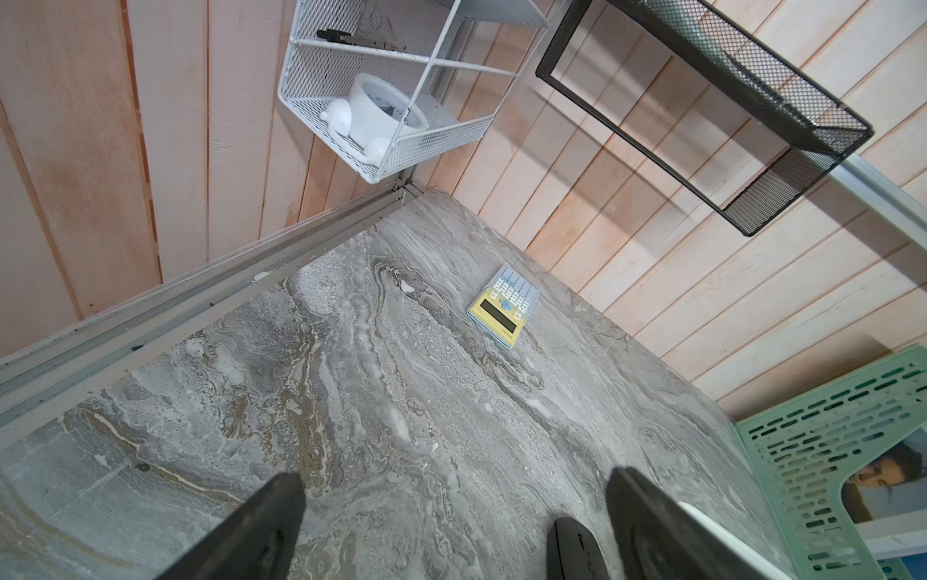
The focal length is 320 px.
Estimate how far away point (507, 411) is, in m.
0.383
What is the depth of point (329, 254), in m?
0.410
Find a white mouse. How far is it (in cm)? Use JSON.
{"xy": [336, 115], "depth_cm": 31.4}
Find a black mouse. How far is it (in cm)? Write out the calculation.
Position in the image: (574, 554)
Opposite edges: (547, 548), (599, 548)
Size in pixels = 599 - 547 = 52 px
Physical size ~ 5.0 cm
Distance from the camera = focal length * physical size / size in pixels = 320 * 5.0 / 52 = 30.8 cm
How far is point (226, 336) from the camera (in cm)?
29.0
